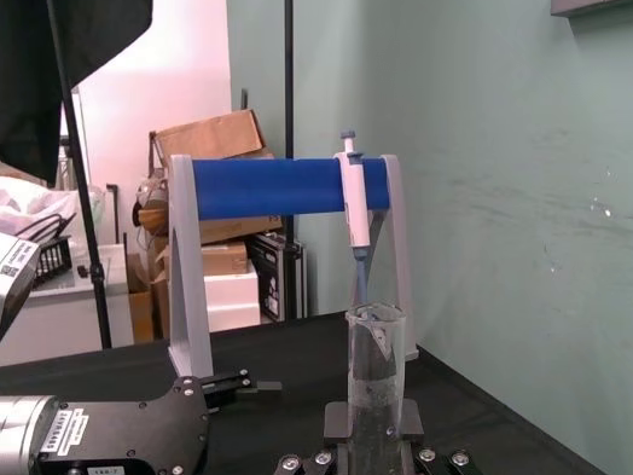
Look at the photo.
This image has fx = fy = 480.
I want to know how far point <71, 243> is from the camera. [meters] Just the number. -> 1.305
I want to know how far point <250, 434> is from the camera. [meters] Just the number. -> 0.501
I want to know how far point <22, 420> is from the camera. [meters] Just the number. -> 0.286
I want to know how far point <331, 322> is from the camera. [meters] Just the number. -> 0.779
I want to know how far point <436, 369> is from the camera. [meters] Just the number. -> 0.624
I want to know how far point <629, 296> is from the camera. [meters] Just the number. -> 0.668
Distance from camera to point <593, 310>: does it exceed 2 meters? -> no
